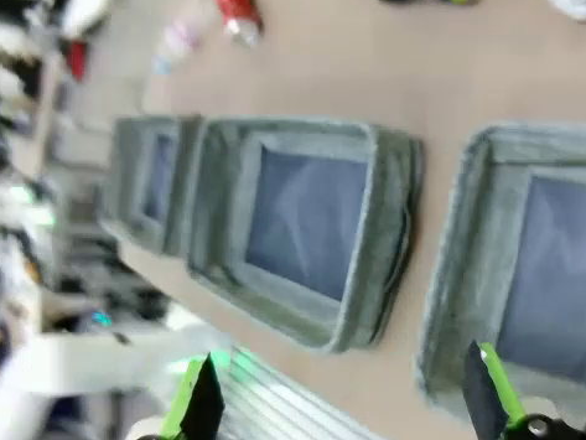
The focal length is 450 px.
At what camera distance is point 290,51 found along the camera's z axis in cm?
60.0

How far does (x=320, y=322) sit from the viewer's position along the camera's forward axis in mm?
496

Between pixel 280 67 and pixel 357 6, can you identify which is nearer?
pixel 357 6

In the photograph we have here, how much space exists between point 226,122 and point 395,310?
0.316 m

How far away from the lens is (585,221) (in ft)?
1.005

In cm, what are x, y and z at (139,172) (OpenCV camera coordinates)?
(-31.0, -9.6, 88.1)

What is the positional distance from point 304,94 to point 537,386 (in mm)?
431

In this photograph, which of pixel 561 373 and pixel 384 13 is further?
pixel 384 13

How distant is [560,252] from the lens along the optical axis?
12.61 inches

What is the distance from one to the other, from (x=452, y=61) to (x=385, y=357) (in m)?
0.308

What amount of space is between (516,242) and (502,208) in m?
0.031

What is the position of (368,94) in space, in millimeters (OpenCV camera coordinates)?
(83, -141, 493)

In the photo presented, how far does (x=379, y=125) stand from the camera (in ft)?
1.567

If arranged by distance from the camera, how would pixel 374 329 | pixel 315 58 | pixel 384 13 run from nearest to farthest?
pixel 374 329
pixel 384 13
pixel 315 58

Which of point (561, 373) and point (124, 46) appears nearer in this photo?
point (561, 373)

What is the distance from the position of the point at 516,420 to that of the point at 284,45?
0.599 metres

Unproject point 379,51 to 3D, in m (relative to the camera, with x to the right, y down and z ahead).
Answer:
(0.095, -0.191, 0.485)

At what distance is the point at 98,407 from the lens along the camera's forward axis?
115.86 inches

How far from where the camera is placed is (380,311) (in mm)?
436

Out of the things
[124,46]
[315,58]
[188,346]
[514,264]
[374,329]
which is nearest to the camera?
[514,264]

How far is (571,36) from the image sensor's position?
32.4 cm

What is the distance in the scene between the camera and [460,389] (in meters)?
0.330

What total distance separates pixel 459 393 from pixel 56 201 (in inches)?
79.91
